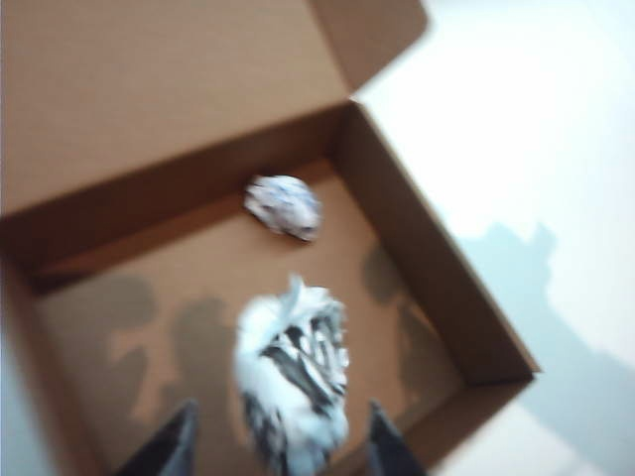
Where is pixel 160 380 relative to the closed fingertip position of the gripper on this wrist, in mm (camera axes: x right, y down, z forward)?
(-77, 36, 142)

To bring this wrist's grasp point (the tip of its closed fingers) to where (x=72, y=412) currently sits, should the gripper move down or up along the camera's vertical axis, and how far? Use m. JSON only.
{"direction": "down", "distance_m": 0.044}

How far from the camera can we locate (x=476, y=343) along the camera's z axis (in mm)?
260

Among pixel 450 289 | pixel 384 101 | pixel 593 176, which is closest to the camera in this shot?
pixel 450 289

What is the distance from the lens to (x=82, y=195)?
8.13 inches

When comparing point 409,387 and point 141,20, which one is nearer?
point 141,20

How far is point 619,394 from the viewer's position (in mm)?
316

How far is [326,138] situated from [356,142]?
0.021 meters

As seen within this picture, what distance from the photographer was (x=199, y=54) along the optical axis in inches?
9.25

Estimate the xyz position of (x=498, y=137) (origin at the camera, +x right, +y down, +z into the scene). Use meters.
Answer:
(0.142, -0.084, 0.371)

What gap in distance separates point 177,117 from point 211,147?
0.071 ft

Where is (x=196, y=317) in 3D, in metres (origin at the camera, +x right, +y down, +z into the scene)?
(-0.072, 0.044, 0.253)

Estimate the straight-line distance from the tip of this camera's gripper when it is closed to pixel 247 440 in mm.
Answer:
162

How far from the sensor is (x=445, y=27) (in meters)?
0.401

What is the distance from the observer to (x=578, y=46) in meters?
0.446

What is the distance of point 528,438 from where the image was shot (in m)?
0.285

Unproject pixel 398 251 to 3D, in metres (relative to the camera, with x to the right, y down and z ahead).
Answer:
(0.047, 0.008, 0.291)

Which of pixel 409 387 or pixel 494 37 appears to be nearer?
pixel 409 387

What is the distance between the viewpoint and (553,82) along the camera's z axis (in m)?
0.414

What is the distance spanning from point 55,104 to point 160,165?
51mm

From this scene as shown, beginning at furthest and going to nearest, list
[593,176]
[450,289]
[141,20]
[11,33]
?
1. [593,176]
2. [450,289]
3. [141,20]
4. [11,33]

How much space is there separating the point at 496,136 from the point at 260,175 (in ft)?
0.672

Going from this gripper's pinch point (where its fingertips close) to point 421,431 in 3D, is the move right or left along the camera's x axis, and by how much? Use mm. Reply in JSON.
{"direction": "right", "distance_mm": 62}

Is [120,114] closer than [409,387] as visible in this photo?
Yes

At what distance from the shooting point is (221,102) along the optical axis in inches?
9.24

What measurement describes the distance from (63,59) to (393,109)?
8.84 inches

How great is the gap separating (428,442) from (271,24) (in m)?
0.241
